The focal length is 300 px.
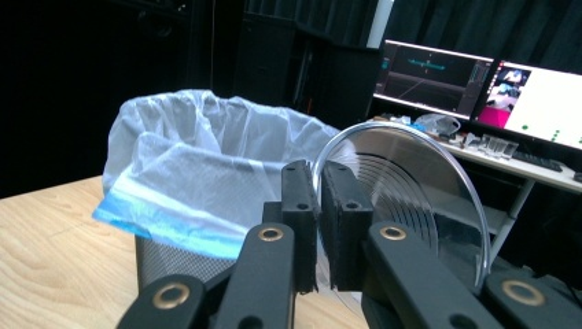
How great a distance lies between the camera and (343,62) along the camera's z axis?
198.1cm

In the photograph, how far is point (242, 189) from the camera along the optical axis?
0.692 feet

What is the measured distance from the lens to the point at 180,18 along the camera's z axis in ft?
4.91

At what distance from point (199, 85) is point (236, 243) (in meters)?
1.60

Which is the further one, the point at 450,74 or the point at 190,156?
the point at 450,74

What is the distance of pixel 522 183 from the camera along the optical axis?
1653 mm

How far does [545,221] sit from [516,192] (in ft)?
0.82

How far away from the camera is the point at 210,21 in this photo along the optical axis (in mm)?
1568

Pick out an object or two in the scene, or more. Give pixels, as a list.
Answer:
- clear plastic lid (404, 199)

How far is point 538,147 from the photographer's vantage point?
5.193 feet

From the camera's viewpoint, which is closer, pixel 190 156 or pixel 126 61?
pixel 190 156

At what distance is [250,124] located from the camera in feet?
1.34

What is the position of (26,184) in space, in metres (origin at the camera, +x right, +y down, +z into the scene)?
(-1.055, 0.076, 1.186)

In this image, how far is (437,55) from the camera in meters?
1.70

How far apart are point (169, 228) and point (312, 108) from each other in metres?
2.11

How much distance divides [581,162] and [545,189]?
0.768ft

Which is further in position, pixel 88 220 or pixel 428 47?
pixel 428 47

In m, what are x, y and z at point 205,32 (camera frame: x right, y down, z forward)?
(-0.445, -0.702, 1.562)
